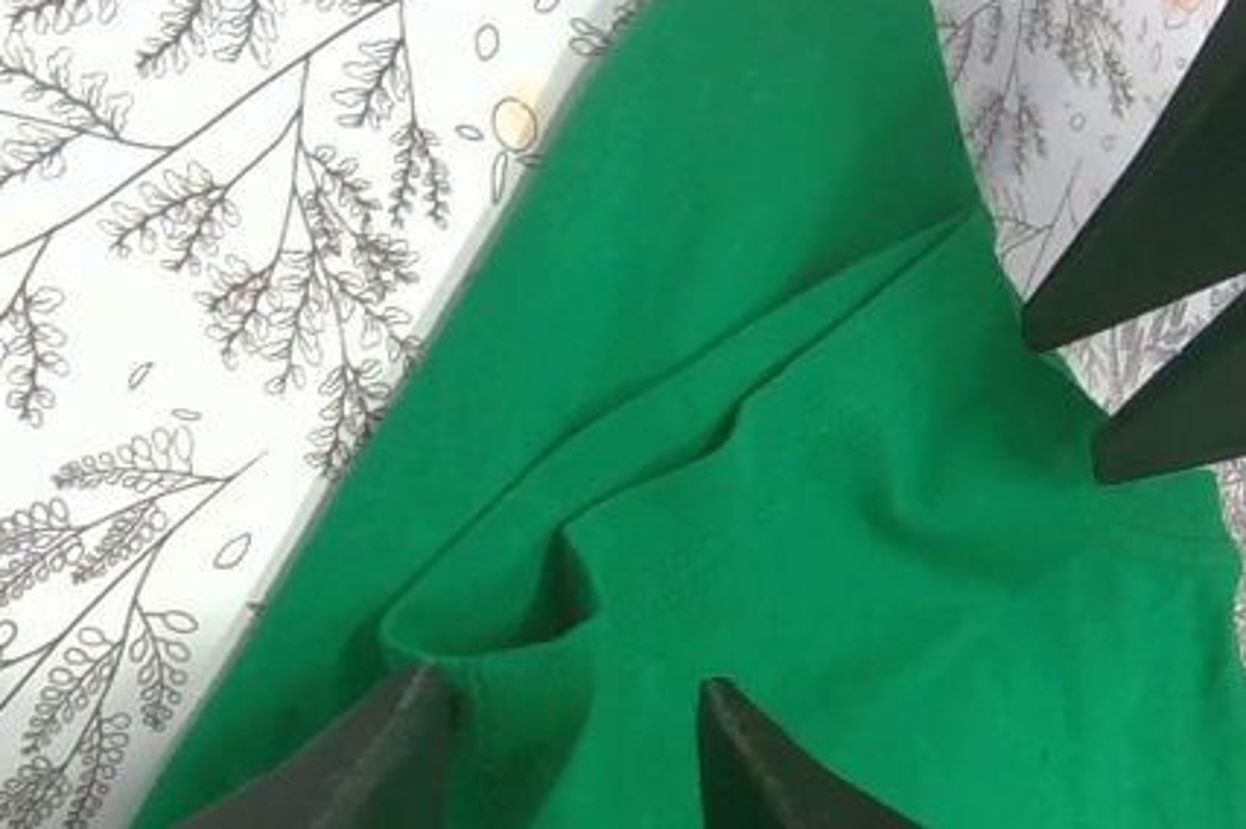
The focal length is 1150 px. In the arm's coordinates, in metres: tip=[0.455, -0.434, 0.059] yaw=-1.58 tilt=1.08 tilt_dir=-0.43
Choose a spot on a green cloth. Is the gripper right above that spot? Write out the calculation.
Green cloth: at (728, 424)
Going straight down, the gripper lands at: (471, 690)
Gap right in the image ≈ 0.050 m
Gap up in the image ≈ 0.043 m
Image right, in the arm's axes = (cos(yaw), sin(yaw)) = (cos(-1.58), sin(-1.58)) = (-0.009, -1.000)
Image up, in the arm's axes = (-sin(yaw), cos(yaw)) = (1.000, -0.009)
Move = gap right × image right + gap up × image up = 0.050 × (-0.009, -1.000) + 0.043 × (1.000, -0.009) = (0.043, -0.050) m
New position = tip + move = (0.455, -0.434) + (0.043, -0.050) = (0.498, -0.484) m
Distance to move = √(0.043² + (-0.050)²) = 0.066 m
Lined up (within 0.02 m)? 0.066 ≥ 0.02, so no
